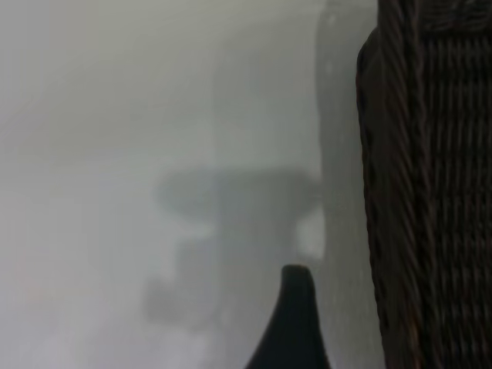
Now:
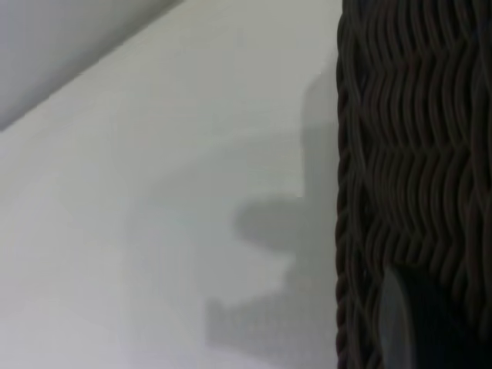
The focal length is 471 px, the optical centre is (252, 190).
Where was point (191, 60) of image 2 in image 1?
out of view
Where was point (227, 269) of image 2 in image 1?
[175, 129]
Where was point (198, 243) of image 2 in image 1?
[152, 98]
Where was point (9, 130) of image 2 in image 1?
out of view
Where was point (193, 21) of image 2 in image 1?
out of view
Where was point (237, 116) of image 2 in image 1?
out of view
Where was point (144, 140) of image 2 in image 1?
out of view
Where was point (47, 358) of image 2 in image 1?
out of view
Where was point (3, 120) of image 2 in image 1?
out of view
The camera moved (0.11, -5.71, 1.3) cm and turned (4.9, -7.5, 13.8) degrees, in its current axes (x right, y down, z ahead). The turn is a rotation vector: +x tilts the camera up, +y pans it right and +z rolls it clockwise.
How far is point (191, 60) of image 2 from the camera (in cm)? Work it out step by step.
In image 1: out of view, so can't triangulate
Depth ~ 33.9 cm
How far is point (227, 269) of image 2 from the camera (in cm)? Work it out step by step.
In image 1: (175, 129)
Lens distortion: small
Corrected for the turn = (175, 129) rotated by (-4.9, 7.5, -13.8) degrees = (230, 182)
Parallax in y = 182 - 269 = -87 px
Pixels from centre = 182 - 190 = -8 px
Depth = (focal length * move down - pixels from centre * move ahead) / parallax = (471 * (-5.71) - (-8) * 1.3) / (-87) = (-2689.41 - (-10.4)) / (-87) = -2679.01 / (-87) = 30.8 cm
